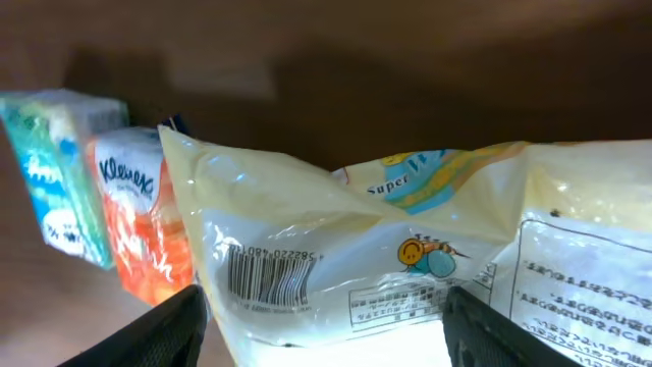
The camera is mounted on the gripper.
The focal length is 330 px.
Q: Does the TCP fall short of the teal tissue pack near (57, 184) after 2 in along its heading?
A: yes
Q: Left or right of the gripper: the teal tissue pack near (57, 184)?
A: left
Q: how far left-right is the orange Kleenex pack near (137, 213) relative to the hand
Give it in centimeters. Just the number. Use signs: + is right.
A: -7.4
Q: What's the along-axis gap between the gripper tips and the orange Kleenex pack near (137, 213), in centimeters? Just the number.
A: 4.1
